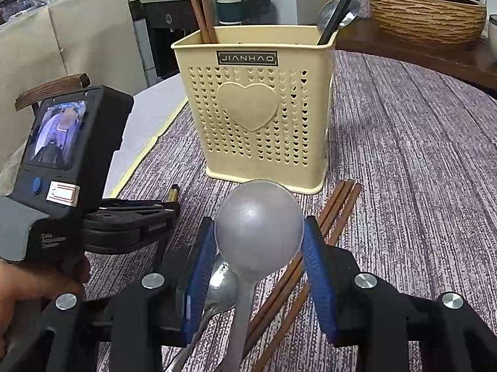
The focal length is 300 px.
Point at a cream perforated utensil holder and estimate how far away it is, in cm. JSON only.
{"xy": [256, 89], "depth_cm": 24.8}
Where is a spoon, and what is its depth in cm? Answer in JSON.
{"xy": [221, 294], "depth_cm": 20.5}
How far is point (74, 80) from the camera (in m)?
0.705
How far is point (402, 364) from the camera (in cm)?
4.4
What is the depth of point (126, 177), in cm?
34.9
